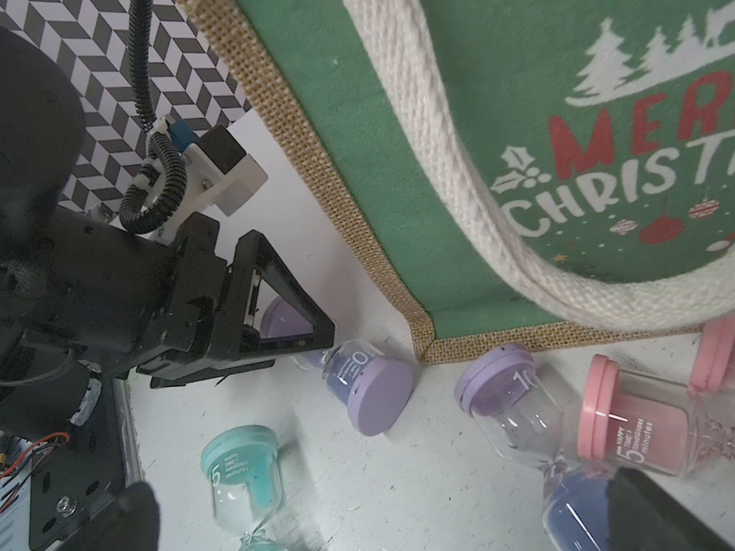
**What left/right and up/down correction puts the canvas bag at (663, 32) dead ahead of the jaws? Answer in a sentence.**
Move 3.2 inches to the right and 3.3 inches up.

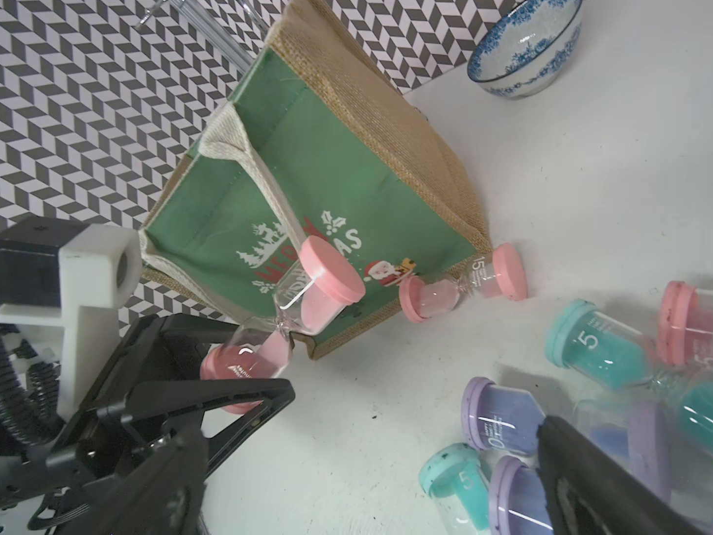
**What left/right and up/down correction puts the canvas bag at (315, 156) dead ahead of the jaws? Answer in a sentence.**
Move 1.1 inches to the left and 1.6 inches up.

